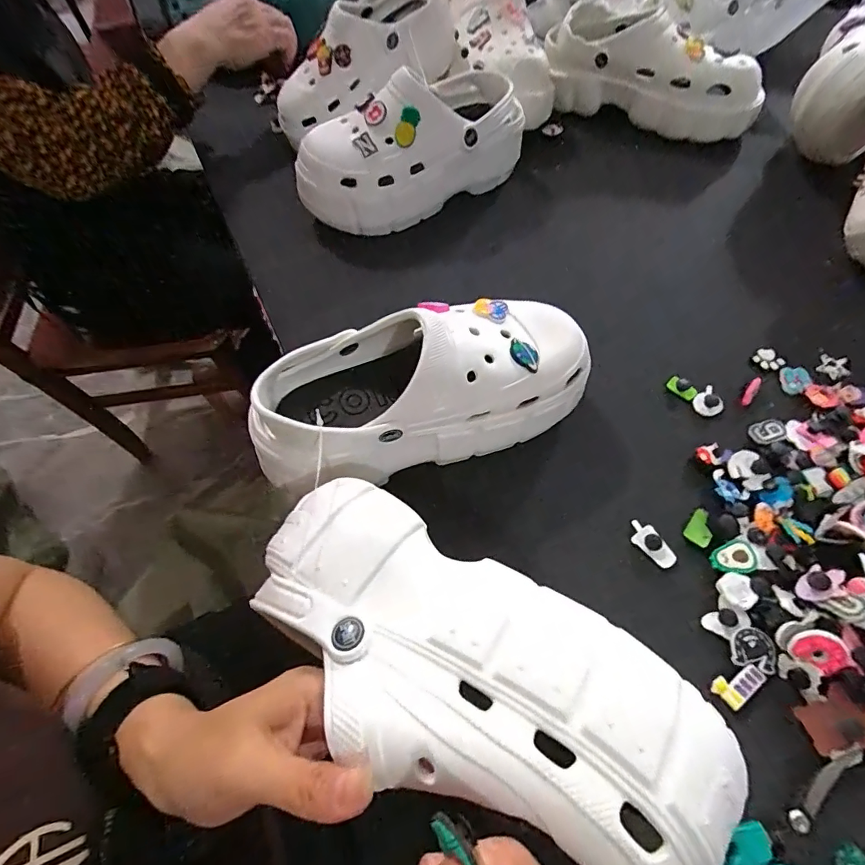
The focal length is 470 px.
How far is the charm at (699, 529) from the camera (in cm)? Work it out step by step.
Edge pixels: (701, 508), (701, 549)
True size ~ 2.9 cm
Apparent size = 549 - 508 = 41 px
Depth = focal length * true size / apparent size = 470 * 2.9 / 41 = 33.2 cm
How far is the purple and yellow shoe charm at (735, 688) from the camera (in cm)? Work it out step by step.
Edge pixels: (757, 666), (723, 702)
True size ~ 3.0 cm
Apparent size = sqrt((757 - 723)**2 + (702 - 666)**2) = 50 px
Depth = focal length * true size / apparent size = 470 * 3.0 / 50 = 28.2 cm
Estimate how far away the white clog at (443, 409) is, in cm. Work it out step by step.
Edge pixels: (249, 434), (586, 340)
True size ~ 25.2 cm
Apparent size = sqrt((586 - 249)**2 + (434 - 340)**2) = 350 px
Depth = focal length * true size / apparent size = 470 * 25.2 / 350 = 33.8 cm
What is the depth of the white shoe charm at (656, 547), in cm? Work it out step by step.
Edge pixels: (630, 521), (676, 562)
True size ~ 4.3 cm
Apparent size = sqrt((676 - 630)**2 + (562 - 521)**2) = 62 px
Depth = focal length * true size / apparent size = 470 * 4.3 / 62 = 32.6 cm
